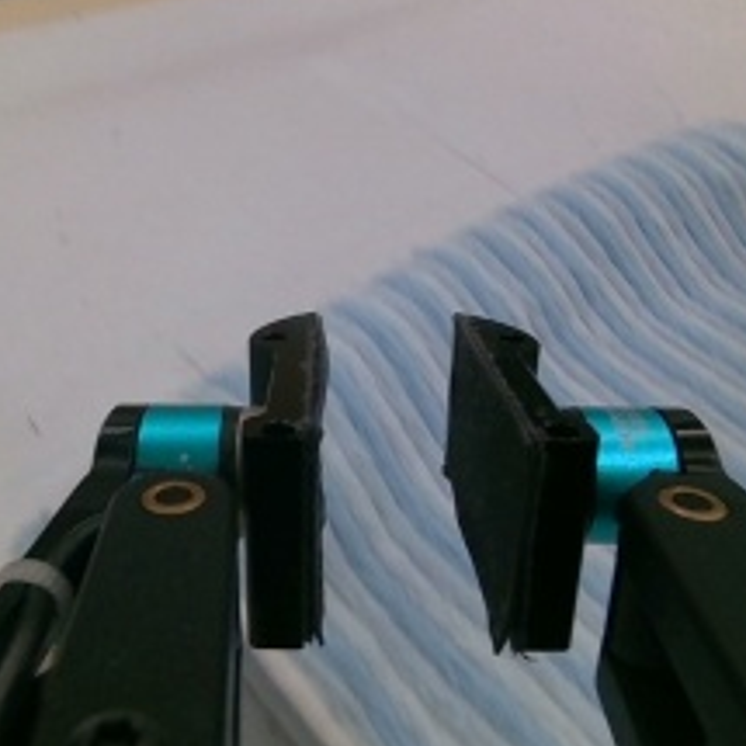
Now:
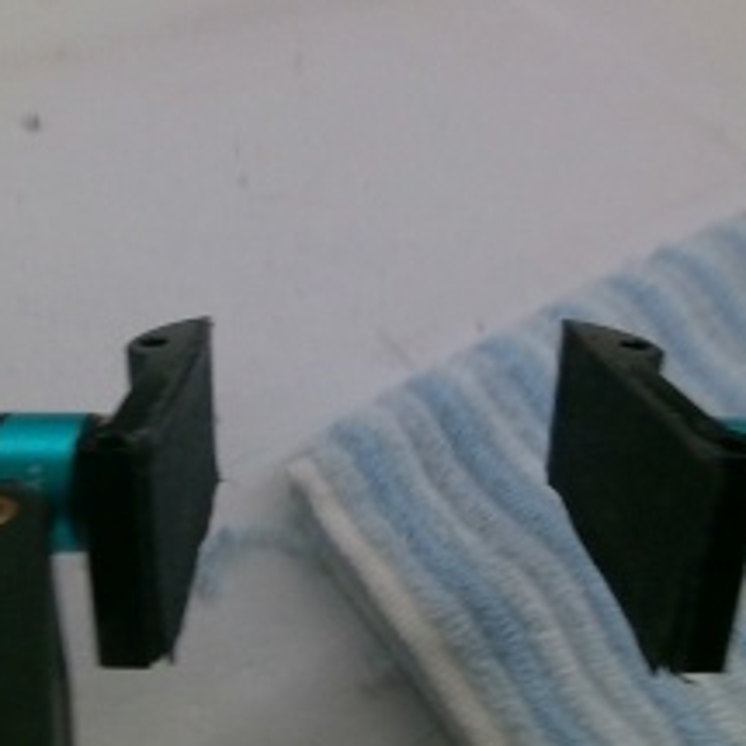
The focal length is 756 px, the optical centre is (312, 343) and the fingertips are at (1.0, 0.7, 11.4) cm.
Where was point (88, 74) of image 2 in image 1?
out of view
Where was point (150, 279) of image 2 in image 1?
out of view
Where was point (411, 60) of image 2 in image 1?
[213, 122]
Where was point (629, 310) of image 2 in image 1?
[404, 303]
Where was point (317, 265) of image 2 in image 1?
[128, 300]
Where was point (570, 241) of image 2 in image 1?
[339, 256]
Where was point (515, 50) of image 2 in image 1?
[302, 105]
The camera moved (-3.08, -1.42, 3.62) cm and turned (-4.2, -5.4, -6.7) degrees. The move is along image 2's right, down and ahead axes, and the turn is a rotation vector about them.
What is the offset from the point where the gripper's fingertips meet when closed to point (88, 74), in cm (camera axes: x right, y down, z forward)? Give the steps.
Match in image 1: out of view, so can't triangulate
Depth by eye ~ 21.8 cm
Right of the camera = (x - centre x) * depth / focal length = (88 - 312) * 21.8 / 756 = -6.5 cm
Down from the camera = (y - centre y) * depth / focal length = (74 - 343) * 21.8 / 756 = -7.8 cm
From the fingertips = (right, down, depth) - fingertips = (-6.5, -7.8, 21.8) - (1.0, 0.7, 11.4) = (-7.5, -8.5, 10.4) cm
Would closing now pinch that exact spot? no
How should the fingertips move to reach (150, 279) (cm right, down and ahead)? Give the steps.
Match in image 1: out of view, so can't triangulate
Depth by eye ~ 17.2 cm
Right of the camera = (x - centre x) * depth / focal length = (150 - 312) * 17.2 / 756 = -3.7 cm
Down from the camera = (y - centre y) * depth / focal length = (279 - 343) * 17.2 / 756 = -1.5 cm
From the fingertips = (right, down, depth) - fingertips = (-3.7, -1.5, 17.2) - (1.0, 0.7, 11.4) = (-4.7, -2.2, 5.8) cm
Would closing now pinch that exact spot? no
